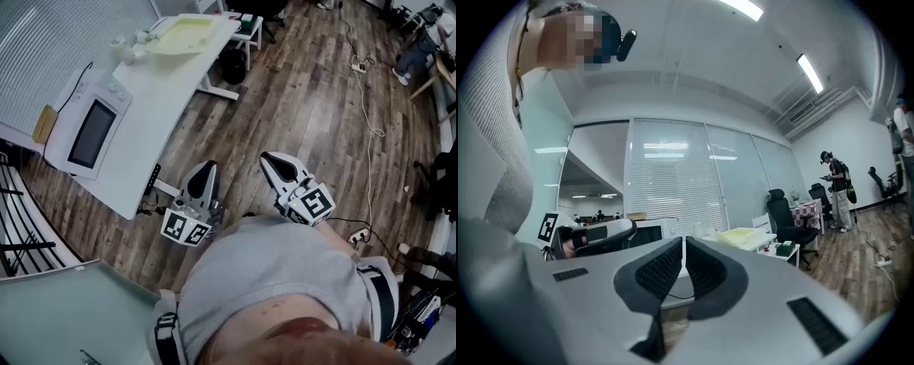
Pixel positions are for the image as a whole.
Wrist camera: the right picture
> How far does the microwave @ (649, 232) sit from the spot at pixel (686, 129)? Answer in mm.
Approx. 1393 mm.
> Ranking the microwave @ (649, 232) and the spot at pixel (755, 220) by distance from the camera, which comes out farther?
The spot at pixel (755, 220).
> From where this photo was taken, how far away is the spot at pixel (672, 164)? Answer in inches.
Approx. 48.8 in.
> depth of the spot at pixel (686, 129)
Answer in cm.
Approx. 146.6 cm.
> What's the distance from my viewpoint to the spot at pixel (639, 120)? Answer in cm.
Approx. 129.3 cm.
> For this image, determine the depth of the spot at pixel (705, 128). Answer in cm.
Approx. 156.2 cm.
